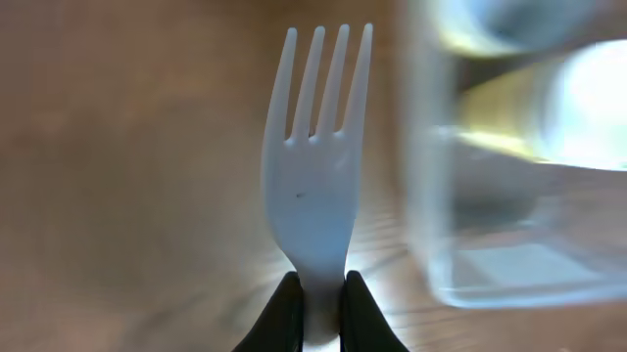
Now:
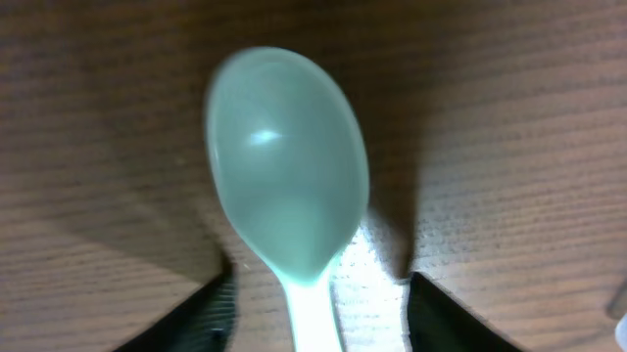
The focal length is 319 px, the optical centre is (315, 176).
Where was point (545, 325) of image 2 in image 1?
[377, 244]
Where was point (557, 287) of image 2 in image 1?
[372, 225]
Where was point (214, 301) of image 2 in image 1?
on the gripper
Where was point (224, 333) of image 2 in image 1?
on the gripper
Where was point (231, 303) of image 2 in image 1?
on the gripper
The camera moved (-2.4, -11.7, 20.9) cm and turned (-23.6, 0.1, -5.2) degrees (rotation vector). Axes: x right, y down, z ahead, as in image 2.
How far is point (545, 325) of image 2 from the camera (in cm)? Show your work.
In image 1: (377, 244)
Lens distortion: small
Without the rotation = (377, 244) rotated by (23.6, -0.1, 5.2) degrees = (376, 116)
Disparity in y = 116 - 325 = -209 px
Pixels from centre = 116 - 176 = -60 px
Depth = (focal length * move down - pixels from centre * move ahead) / disparity = (319 * (-11.7) - (-60) * 20.9) / (-209) = (-3732.3 - (-1254)) / (-209) = -2478.3 / (-209) = 11.9 cm
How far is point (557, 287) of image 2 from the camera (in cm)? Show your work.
In image 1: (372, 225)
Lens distortion: small
Without the rotation = (372, 225) rotated by (23.6, -0.1, 5.2) degrees = (374, 97)
Disparity in y = 97 - 287 = -190 px
Pixels from centre = 97 - 176 = -79 px
Depth = (focal length * move down - pixels from centre * move ahead) / disparity = (319 * (-11.7) - (-79) * 20.9) / (-190) = (-3732.3 - (-1651.1)) / (-190) = -2081.2 / (-190) = 11.0 cm
